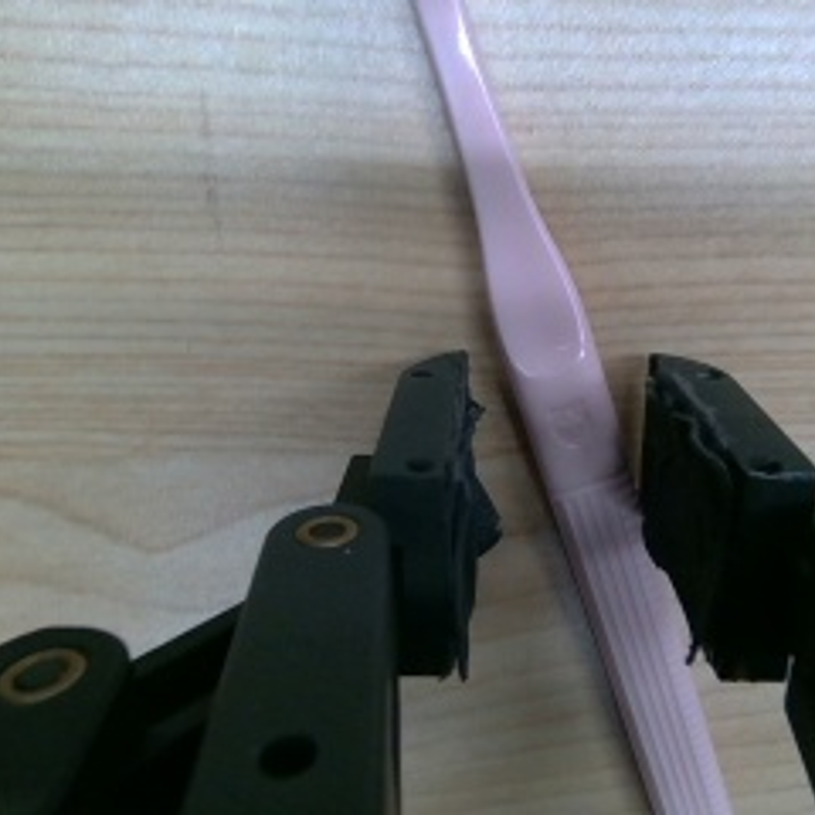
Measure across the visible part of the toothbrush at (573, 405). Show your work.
Real size ~ 1.3 cm
Edge pixels: (526, 420), (611, 394)
Size in the image = sqrt((611 - 526)**2 + (420 - 394)**2) = 89 px
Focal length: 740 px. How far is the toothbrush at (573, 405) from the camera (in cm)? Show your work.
Distance = focal length * real size / size in the image = 740 * 1.3 / 89 = 10.8 cm
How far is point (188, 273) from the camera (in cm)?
10.0
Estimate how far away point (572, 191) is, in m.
0.10
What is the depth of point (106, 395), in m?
0.10
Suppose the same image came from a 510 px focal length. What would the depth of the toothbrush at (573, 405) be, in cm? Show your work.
Distance = focal length * real size / size in the image = 510 * 1.3 / 89 = 7.4 cm
